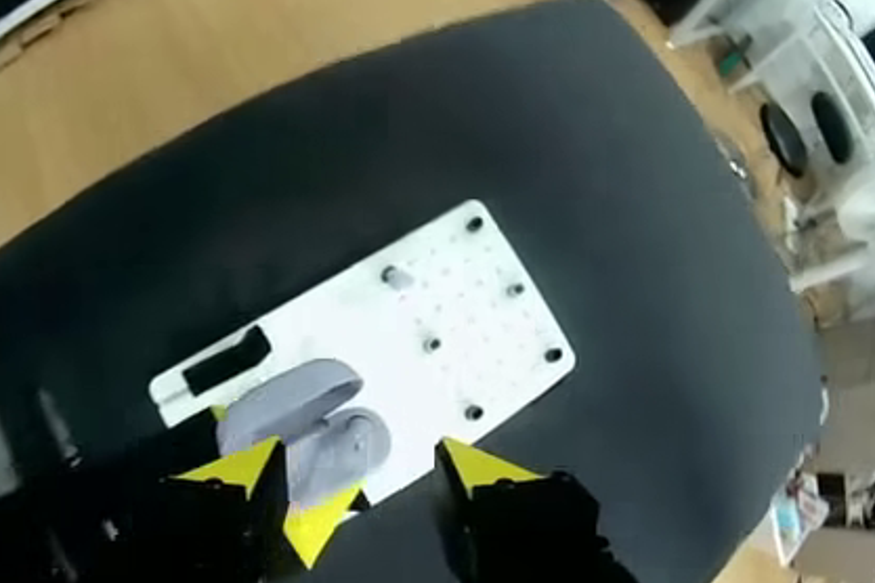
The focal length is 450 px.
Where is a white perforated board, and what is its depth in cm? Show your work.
Location: (458, 288)
Opposite edges: (313, 287), (419, 475)
Span in pixels = √((419 - 313)² + (475 - 287)²) = 216 px
Real span ≈ 16.0 cm
Distance = focal length · real span / span in pixels = 450 · 16.0 / 216 = 33.3 cm
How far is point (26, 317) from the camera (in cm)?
29.9
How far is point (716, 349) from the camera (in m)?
0.361
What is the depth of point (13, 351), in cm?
29.1
